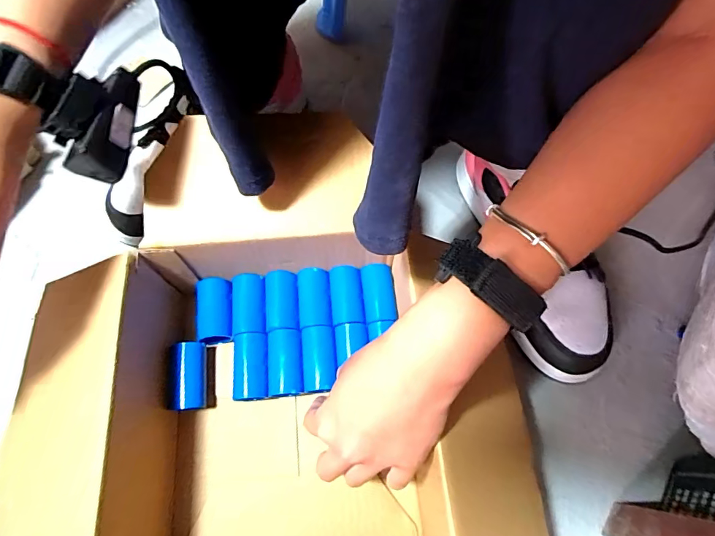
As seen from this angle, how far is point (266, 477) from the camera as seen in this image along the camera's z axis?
13.77 inches

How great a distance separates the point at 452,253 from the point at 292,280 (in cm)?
18.3

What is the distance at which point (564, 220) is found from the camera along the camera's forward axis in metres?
0.216

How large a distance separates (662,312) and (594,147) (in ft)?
1.009

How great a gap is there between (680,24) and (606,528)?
1.176ft

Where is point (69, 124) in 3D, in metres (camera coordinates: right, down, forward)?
(-0.169, -0.084, 0.255)

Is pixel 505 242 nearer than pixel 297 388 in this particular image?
Yes

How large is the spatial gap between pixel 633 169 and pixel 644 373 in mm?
285

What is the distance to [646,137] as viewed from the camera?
197 mm

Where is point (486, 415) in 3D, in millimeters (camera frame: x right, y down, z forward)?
(92, 106, 306)

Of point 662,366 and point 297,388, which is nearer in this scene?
point 297,388

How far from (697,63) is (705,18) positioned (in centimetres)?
1.7

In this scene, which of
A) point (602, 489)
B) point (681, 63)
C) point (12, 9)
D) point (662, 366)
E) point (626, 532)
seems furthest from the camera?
point (662, 366)

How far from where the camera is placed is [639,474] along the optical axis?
366 millimetres

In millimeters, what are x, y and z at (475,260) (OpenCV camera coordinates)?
(63, -4, 229)

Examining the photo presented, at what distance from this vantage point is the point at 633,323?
1.386 ft

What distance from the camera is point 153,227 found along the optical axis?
0.321 metres

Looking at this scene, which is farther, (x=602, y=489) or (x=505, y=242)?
(x=602, y=489)

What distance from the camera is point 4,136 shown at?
9.36 inches

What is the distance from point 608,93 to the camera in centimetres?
21.2

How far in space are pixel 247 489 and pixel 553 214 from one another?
1.004 ft

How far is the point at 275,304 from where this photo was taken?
1.249 feet

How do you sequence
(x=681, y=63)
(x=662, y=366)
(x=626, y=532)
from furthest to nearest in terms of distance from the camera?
(x=662, y=366) → (x=626, y=532) → (x=681, y=63)
